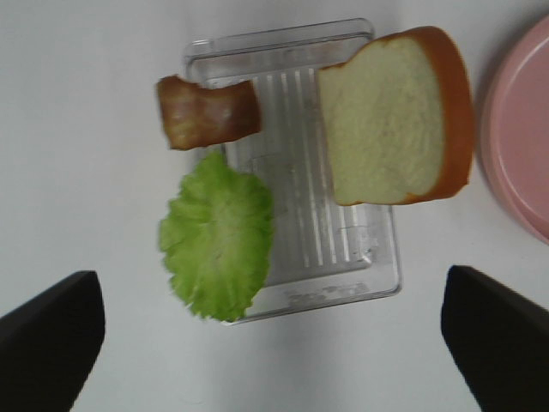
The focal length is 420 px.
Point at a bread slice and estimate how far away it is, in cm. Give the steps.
Location: (397, 106)
Edges: (385, 37), (412, 202)
Apparent size = √((412 - 385)² + (202 - 37)²) = 167 px
Real size ≈ 9.6 cm
Depth = focal length · real size / apparent size = 420 · 9.6 / 167 = 24.1 cm
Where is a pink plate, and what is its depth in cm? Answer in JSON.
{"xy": [515, 122], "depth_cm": 34.4}
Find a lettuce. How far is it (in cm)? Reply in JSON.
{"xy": [216, 229], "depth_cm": 29.5}
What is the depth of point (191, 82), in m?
0.283
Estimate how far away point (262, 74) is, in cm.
34.0
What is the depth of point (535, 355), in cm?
8.4
